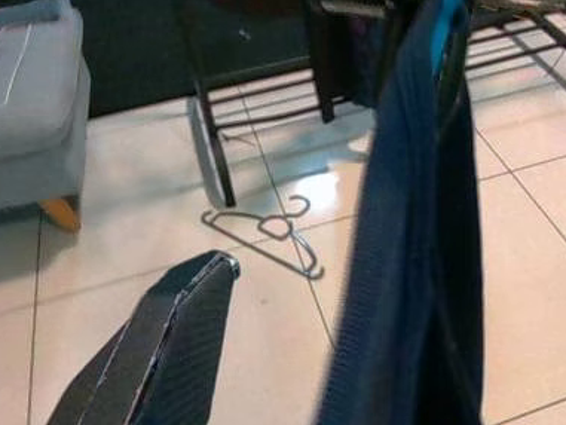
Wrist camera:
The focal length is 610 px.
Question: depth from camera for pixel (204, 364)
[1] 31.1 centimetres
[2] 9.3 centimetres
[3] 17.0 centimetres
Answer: [2]

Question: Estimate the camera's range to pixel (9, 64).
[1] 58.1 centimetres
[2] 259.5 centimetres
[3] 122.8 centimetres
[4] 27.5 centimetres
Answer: [3]

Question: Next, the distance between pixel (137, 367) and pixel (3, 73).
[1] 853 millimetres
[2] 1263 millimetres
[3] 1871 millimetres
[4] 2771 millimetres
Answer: [2]

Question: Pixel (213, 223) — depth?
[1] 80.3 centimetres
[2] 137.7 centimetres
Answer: [2]

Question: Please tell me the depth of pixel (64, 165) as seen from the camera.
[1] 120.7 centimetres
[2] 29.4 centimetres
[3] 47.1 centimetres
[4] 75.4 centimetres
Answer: [1]

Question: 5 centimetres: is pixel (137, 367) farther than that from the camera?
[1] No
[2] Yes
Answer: [2]

